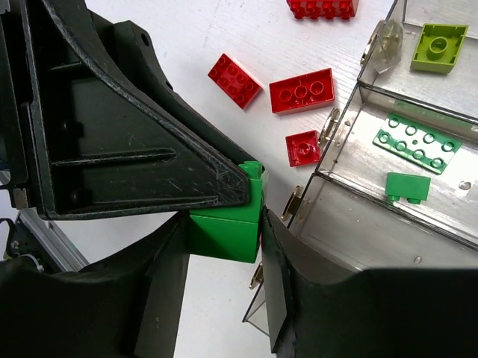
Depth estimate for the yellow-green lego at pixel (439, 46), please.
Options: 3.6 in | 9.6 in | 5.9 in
9.6 in
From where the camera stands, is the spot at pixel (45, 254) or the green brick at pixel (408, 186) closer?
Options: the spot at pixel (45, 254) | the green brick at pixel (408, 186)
the green brick at pixel (408, 186)
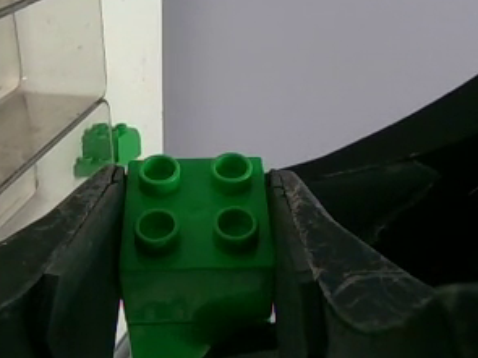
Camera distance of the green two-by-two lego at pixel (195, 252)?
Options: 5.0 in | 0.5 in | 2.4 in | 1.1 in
5.0 in
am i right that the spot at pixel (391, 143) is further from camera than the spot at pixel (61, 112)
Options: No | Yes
No
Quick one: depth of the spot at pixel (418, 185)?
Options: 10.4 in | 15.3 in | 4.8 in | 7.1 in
7.1 in
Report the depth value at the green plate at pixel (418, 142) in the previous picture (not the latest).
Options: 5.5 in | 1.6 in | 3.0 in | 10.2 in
10.2 in
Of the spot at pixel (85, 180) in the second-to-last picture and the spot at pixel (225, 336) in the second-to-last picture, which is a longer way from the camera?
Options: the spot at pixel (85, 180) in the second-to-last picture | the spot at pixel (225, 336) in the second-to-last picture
the spot at pixel (225, 336) in the second-to-last picture
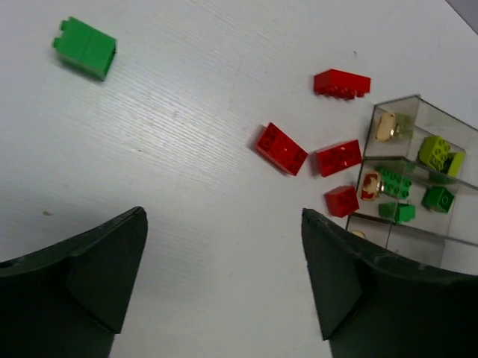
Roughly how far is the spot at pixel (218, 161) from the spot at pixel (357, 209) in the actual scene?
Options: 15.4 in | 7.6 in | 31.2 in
7.6 in
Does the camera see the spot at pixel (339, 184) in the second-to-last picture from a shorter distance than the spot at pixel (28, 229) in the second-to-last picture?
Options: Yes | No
No
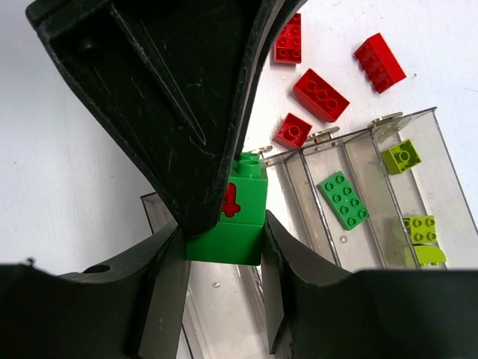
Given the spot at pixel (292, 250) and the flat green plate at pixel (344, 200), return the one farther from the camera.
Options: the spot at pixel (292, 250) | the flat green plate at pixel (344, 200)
the flat green plate at pixel (344, 200)
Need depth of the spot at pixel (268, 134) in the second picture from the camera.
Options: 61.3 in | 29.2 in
29.2 in
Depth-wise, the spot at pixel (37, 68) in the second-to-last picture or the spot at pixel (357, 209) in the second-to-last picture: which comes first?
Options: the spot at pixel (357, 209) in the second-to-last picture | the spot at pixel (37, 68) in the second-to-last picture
the spot at pixel (37, 68) in the second-to-last picture
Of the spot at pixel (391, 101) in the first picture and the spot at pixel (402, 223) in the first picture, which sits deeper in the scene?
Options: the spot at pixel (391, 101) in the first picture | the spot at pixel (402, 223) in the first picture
the spot at pixel (402, 223) in the first picture
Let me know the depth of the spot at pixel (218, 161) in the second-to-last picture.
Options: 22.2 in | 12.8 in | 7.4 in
12.8 in
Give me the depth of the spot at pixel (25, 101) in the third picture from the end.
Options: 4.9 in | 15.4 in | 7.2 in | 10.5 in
15.4 in
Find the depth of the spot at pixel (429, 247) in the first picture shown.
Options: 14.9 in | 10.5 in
10.5 in
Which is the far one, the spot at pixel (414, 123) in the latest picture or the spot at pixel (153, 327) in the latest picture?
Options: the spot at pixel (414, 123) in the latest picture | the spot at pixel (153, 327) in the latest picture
the spot at pixel (414, 123) in the latest picture
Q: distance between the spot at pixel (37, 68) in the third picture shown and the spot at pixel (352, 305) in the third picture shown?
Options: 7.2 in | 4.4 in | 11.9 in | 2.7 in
11.9 in
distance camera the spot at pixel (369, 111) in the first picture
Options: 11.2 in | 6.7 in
11.2 in
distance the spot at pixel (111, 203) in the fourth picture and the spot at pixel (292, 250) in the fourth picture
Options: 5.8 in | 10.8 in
10.8 in
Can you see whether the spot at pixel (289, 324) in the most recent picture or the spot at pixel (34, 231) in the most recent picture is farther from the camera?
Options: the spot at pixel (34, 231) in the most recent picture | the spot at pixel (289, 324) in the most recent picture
the spot at pixel (34, 231) in the most recent picture
